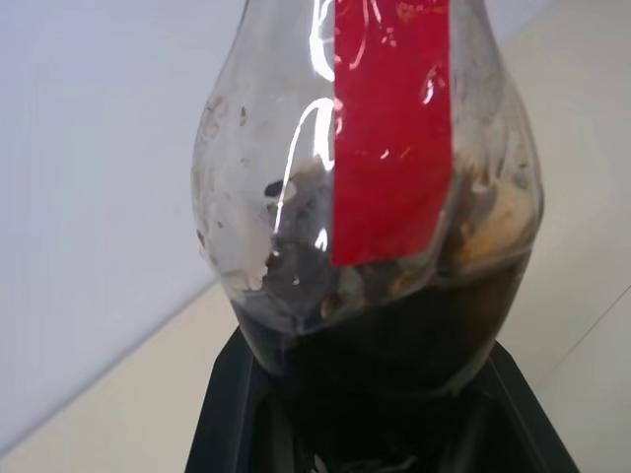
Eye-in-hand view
Question: Is the spot at 144,348 farther from the camera than the spot at 524,392, or is it the other way around?
Answer: I'd go with the spot at 144,348.

Question: When you look at this picture and think about how far things are from the camera, which would you say is nearer, the spot at 256,371 or the spot at 133,347?
Answer: Pretty sure it's the spot at 256,371.

Question: The spot at 176,298 nearer to the lens than the spot at 368,269? (Y/N)
Answer: N

Question: Using depth, how far is the spot at 133,347 from the spot at 524,392?
Answer: It comes to 21.3in.

Question: Can you tell how far the spot at 513,391 is from the camera?
Answer: That's 2.6in.

